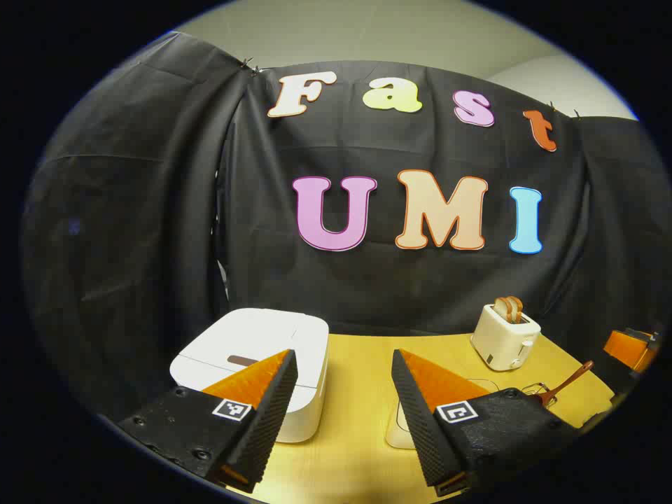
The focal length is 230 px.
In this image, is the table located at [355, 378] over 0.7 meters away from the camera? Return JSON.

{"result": false}

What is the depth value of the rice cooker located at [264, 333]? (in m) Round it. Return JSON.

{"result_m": 0.36}

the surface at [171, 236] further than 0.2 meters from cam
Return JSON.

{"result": true}

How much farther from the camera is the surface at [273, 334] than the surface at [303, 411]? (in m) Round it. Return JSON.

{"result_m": 0.16}

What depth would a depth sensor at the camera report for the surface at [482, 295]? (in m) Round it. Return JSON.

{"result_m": 0.68}

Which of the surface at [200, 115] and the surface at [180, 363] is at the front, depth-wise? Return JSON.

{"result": "surface at [180, 363]"}

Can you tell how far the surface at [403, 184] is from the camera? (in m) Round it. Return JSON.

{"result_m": 0.68}

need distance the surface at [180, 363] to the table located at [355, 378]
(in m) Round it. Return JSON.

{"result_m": 0.40}

